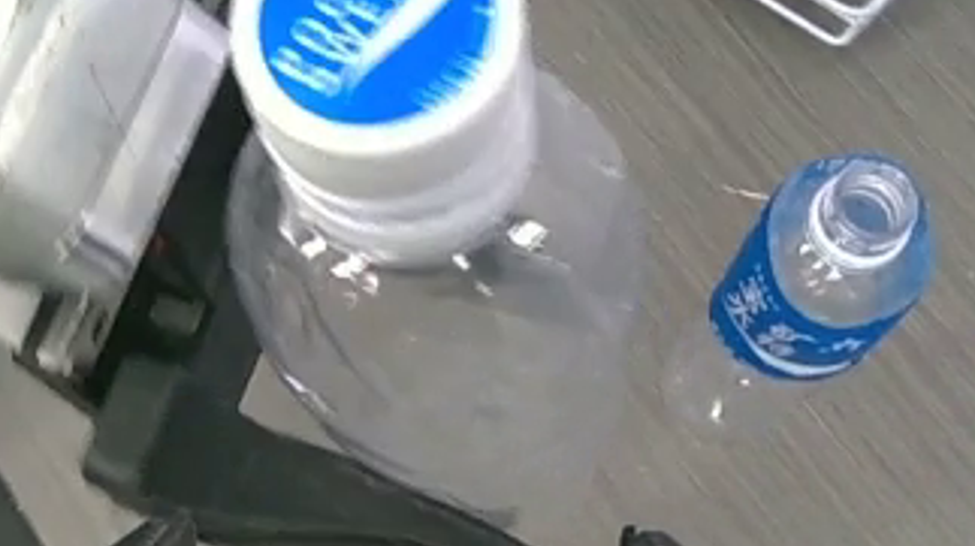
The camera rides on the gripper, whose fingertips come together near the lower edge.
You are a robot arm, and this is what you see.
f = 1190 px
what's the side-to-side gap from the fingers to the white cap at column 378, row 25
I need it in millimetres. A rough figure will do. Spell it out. two millimetres left
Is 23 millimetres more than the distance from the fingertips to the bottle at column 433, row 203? no
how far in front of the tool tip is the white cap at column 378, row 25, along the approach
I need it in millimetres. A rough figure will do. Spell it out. nineteen millimetres
